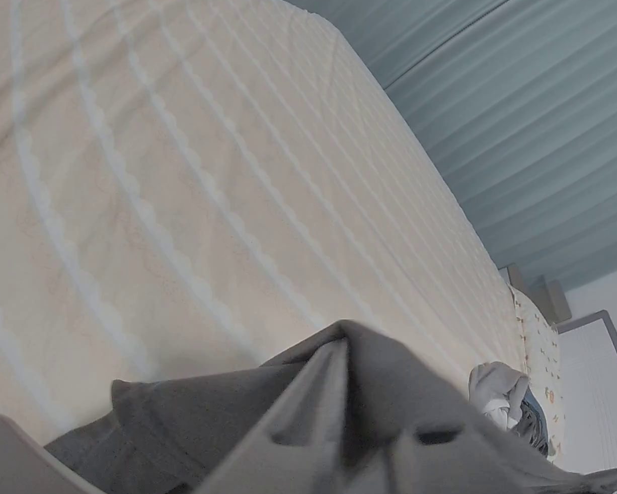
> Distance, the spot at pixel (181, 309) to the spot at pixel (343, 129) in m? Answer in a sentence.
A string stretched from the spot at pixel (181, 309) to the spot at pixel (343, 129) would measure 0.485 metres.
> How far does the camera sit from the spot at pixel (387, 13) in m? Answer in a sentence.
By my estimate, the spot at pixel (387, 13) is 0.980 metres from the camera.
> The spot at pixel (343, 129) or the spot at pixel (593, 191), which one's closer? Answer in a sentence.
When the spot at pixel (593, 191) and the spot at pixel (343, 129) are compared by distance to the camera, the closer is the spot at pixel (343, 129).
